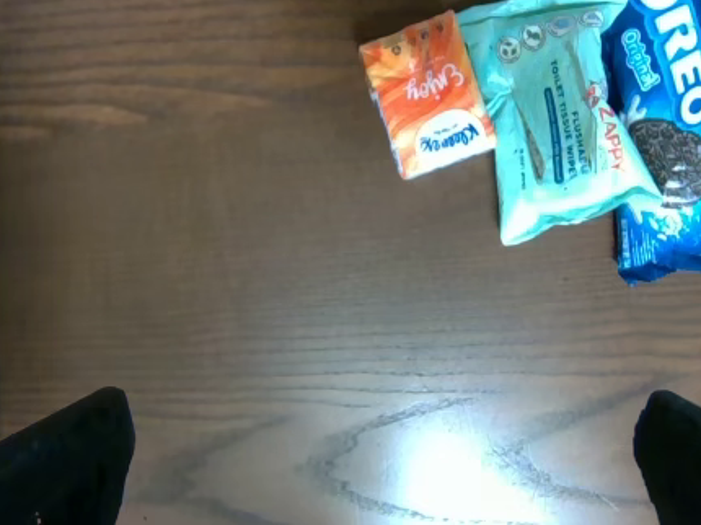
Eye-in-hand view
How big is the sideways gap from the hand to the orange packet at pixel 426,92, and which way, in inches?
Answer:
My estimate is 0.9 inches to the right.
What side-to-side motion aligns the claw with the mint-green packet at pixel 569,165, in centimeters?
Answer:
Should be 9.2 centimeters to the right.
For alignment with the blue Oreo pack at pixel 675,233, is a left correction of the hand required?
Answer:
no
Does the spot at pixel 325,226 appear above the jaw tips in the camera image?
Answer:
Yes.
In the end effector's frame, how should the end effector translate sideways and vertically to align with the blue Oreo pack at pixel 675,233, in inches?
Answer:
Move the gripper 5.9 inches to the right and 1.8 inches down.
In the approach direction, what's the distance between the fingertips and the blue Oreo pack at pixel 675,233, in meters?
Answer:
Still 0.168 meters.
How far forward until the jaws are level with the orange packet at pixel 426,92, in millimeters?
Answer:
204 millimeters ahead.
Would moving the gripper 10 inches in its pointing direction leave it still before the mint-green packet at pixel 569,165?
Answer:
no
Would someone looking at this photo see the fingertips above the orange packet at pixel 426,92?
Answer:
No.
